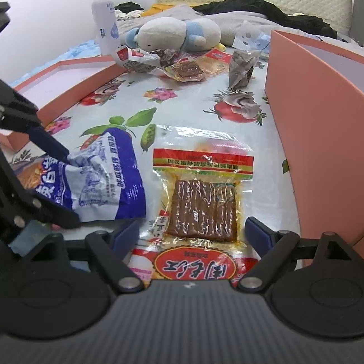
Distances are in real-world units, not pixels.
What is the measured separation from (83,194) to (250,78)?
352mm

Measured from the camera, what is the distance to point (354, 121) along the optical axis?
0.274 feet

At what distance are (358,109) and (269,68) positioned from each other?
0.27 m

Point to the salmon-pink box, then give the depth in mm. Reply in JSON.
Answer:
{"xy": [328, 134], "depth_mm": 117}

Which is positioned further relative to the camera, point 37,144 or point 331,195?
point 37,144

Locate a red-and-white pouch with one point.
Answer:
[131,60]

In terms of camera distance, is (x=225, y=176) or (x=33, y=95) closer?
(x=225, y=176)

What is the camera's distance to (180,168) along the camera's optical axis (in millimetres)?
195

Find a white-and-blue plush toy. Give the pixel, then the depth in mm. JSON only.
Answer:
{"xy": [176, 32], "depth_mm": 421}

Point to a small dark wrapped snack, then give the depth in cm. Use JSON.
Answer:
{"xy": [240, 70], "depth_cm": 32.1}

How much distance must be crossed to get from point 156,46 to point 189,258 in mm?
511

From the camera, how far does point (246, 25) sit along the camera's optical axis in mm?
476

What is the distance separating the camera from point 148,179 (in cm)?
20.3

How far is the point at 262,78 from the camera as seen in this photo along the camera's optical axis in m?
0.38

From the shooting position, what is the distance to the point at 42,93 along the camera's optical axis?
1.318 ft

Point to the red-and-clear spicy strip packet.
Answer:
(201, 201)

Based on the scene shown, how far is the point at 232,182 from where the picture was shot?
188 mm

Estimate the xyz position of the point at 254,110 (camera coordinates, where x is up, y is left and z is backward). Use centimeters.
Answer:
(10.9, -11.1, -28.9)

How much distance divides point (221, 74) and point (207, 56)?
0.11 meters

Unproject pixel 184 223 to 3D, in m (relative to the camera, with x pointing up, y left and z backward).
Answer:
(-0.034, -0.002, -0.164)

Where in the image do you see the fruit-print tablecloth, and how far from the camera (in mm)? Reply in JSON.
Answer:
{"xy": [187, 111], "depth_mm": 289}

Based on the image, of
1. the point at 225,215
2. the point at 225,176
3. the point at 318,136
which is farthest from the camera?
the point at 225,176

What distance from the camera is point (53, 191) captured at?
16.8 centimetres
